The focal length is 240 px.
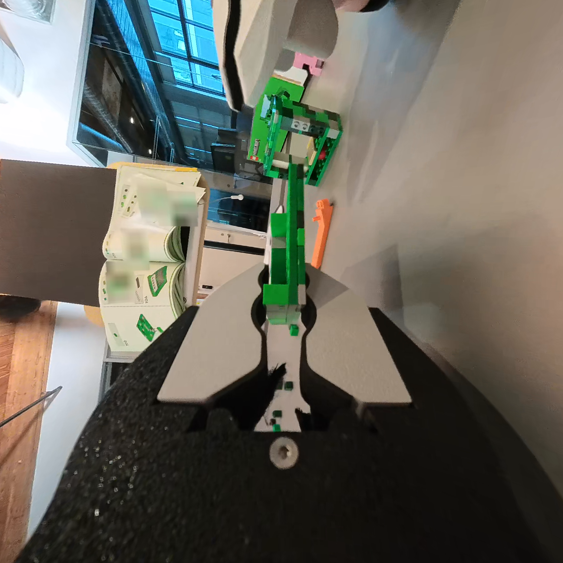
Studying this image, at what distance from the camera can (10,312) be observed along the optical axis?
301.0cm

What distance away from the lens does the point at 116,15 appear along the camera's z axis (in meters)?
3.241

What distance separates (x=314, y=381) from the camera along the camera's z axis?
0.069 metres

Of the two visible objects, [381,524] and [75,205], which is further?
[75,205]

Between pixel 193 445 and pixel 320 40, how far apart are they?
197mm

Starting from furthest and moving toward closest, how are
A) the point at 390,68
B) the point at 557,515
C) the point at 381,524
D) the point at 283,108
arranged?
1. the point at 283,108
2. the point at 390,68
3. the point at 557,515
4. the point at 381,524

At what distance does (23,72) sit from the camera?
7.251ft

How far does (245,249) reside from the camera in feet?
5.469

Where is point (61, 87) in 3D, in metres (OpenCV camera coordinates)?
(-2.046, -1.809, 2.289)

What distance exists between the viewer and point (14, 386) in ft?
10.503

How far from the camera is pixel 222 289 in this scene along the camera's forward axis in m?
0.105

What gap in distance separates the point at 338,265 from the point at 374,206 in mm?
58

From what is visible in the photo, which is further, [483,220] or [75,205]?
[75,205]

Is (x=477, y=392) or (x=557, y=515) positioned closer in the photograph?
(x=557, y=515)

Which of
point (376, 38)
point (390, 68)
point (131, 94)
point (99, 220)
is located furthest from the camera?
point (131, 94)

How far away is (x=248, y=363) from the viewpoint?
0.072 metres

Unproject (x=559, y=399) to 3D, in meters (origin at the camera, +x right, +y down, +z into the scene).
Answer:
(0.073, 0.031, 0.064)

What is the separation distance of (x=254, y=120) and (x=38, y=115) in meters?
3.045

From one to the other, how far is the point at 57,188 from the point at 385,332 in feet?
2.287

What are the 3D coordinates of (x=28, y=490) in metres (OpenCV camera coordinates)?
(-3.320, 2.747, 3.179)

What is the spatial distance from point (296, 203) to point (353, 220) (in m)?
0.098

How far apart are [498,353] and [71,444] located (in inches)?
195.03

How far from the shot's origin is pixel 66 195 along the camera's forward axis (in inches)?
20.14
